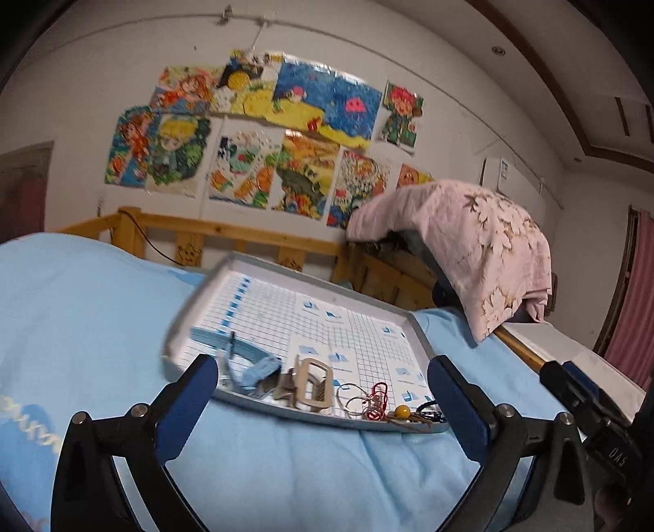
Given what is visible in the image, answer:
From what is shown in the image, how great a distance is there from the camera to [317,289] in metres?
0.435

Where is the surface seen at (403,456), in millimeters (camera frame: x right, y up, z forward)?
(85, -182, 212)

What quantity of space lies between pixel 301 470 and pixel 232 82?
4.091 feet

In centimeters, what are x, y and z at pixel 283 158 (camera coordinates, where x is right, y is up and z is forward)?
(-17.2, 54.2, 97.1)

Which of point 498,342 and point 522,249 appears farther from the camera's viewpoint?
point 522,249

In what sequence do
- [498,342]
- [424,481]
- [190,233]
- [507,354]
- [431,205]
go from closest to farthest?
[424,481], [507,354], [498,342], [431,205], [190,233]

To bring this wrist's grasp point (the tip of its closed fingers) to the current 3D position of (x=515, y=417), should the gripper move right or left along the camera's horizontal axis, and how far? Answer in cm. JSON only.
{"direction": "right", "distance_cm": 6.2}

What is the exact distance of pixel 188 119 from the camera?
30.80 inches

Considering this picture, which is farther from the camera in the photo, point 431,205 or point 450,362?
point 431,205

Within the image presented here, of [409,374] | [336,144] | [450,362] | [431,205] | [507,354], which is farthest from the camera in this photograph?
[336,144]

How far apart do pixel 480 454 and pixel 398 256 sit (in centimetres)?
90.7

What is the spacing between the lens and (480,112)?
3.651 ft

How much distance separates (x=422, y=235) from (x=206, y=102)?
39.61 inches

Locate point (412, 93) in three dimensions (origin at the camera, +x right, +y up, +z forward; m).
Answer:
(0.470, 1.011, 0.987)

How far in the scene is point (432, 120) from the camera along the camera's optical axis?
42.06 inches

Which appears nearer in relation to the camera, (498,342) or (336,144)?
(498,342)

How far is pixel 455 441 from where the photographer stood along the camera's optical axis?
0.772ft

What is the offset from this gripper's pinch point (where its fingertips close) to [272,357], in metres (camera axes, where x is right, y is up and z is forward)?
(-0.049, -0.034, 0.101)

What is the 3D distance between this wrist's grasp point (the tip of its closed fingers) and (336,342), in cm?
22.7

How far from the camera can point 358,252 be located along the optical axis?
110.7cm

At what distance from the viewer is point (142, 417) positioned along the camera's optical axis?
56 millimetres

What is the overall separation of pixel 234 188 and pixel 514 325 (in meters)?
1.098

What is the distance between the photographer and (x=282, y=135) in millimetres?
931

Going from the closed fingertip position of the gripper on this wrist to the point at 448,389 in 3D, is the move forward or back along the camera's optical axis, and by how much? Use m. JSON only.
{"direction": "back", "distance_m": 0.045}

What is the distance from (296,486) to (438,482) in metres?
0.142

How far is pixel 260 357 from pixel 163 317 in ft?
0.412

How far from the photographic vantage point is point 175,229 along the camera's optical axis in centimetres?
90.0
